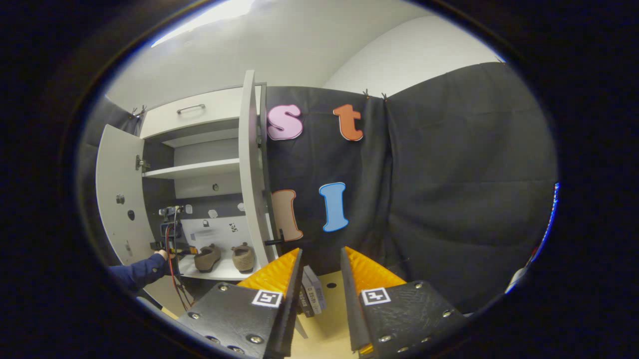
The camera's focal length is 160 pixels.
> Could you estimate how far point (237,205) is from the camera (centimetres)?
69.0 cm
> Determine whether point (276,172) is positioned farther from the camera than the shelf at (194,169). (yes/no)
yes
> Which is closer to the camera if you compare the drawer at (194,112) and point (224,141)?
the drawer at (194,112)
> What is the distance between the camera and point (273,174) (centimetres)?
76.3 cm
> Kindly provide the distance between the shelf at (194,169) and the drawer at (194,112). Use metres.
0.233 m
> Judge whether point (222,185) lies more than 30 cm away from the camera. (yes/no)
yes
